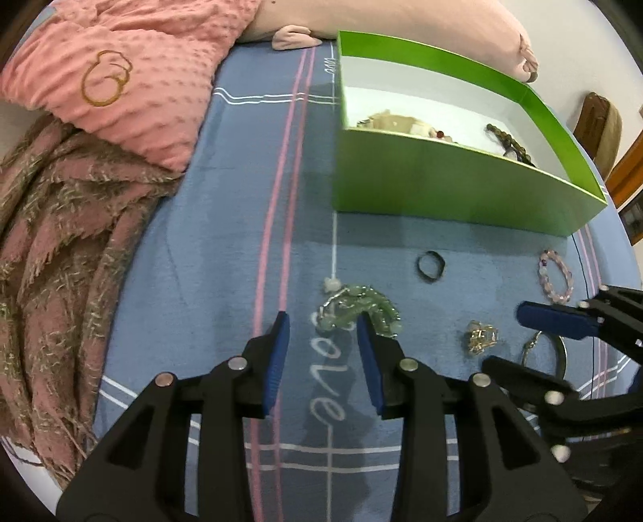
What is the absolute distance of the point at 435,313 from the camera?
0.142 m

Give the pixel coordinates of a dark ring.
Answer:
(431,266)

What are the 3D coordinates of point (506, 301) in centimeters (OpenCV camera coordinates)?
(13.9, 3.4, 14.5)

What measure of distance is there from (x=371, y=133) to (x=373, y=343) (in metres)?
0.093

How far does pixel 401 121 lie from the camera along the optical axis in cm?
18.9

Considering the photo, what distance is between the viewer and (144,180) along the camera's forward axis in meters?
0.150

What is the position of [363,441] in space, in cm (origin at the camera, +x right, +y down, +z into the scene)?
(2.4, 10.5, 11.0)

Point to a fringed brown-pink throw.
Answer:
(60, 257)

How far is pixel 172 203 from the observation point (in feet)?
0.544

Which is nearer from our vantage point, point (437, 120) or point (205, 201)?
point (205, 201)

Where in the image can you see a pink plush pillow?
[402,24]

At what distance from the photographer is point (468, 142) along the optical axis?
212 millimetres

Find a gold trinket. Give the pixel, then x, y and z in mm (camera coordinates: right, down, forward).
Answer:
(480,337), at (100, 51, 126)

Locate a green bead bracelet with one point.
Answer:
(356, 307)

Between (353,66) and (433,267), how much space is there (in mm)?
240

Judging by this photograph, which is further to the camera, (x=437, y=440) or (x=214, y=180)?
(x=214, y=180)

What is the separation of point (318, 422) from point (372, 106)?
0.918 ft

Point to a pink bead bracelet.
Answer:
(556, 275)

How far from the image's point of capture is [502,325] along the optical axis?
0.137 m

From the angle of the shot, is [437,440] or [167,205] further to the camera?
[167,205]

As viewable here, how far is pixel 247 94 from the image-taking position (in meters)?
0.235

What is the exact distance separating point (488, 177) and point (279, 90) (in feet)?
0.792

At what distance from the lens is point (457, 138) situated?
21.3cm
